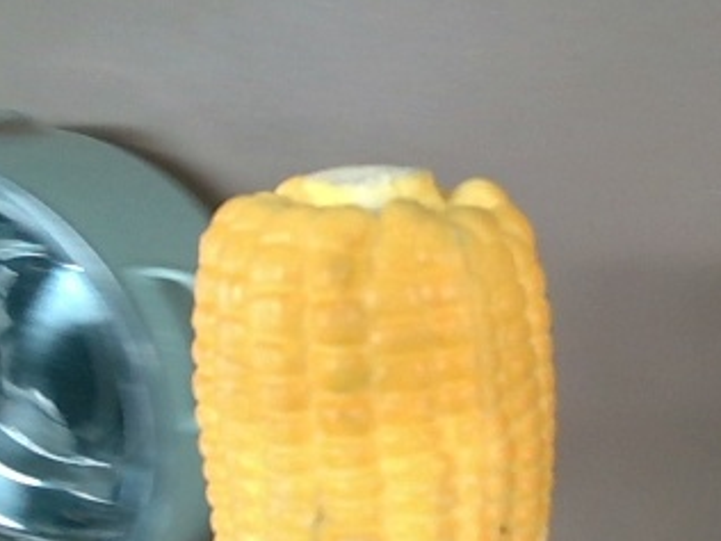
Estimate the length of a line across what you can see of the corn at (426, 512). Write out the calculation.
Real size ≈ 4.7 cm
Opposite edges: (213, 512), (548, 512)
Size in the image = 548 − 213 = 335 px
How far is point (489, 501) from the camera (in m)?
0.115
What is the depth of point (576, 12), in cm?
42.7
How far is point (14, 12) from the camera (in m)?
0.475
